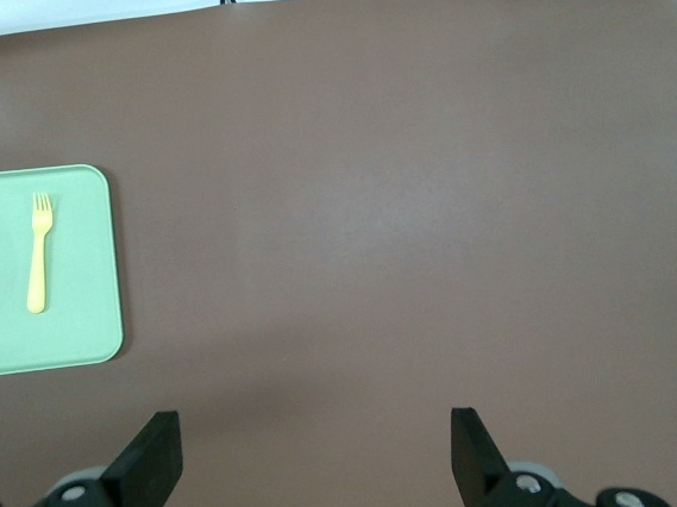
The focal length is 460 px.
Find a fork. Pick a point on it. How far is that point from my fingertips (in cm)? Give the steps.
Where the fingertips would meet: at (316, 415), depth ≈ 16.4 cm
Fork: at (39, 254), depth ≈ 60.7 cm
Ahead = object depth − fingertip depth = 60.7 − 16.4 = 44.3 cm
Right of the fingertips ≈ -39.7 cm
Down from the fingertips ≈ -5.2 cm
Distance = √(ahead² + right² + down²) = √(44.3² + (-39.7)² + (-5.2)²) = 59.7 cm
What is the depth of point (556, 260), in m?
0.654
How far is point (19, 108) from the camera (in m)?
0.618
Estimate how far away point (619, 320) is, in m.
0.655
